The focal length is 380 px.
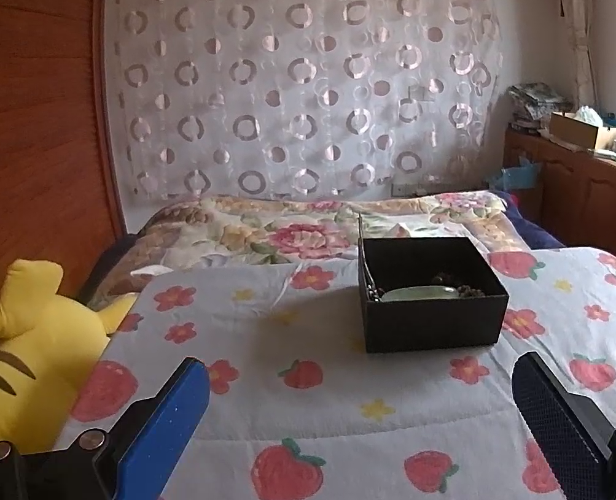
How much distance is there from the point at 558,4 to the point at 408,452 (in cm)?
276.9

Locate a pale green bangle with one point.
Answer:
(419, 292)

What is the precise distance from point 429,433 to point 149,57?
2.267 m

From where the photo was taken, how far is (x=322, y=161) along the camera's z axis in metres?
2.163

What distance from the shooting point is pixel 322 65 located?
1.926 metres

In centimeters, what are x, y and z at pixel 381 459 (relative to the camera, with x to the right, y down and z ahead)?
(4.6, 14.3, 22.5)

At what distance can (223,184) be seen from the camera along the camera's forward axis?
7.181 feet

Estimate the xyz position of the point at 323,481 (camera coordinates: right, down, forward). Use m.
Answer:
(0.006, 0.152, 0.214)

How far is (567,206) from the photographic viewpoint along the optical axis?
158.4 cm

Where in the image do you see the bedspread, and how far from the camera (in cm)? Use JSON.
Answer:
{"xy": [338, 423], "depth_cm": 25.9}

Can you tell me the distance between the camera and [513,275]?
0.428 m

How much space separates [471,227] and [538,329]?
97.1 cm

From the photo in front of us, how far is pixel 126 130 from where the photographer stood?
200.8 cm

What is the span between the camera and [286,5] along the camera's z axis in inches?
69.64

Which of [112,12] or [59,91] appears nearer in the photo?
[59,91]

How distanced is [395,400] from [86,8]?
4.437ft

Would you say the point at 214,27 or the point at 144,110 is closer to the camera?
the point at 214,27

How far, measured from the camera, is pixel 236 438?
252 millimetres

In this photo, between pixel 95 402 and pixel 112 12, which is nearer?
pixel 95 402
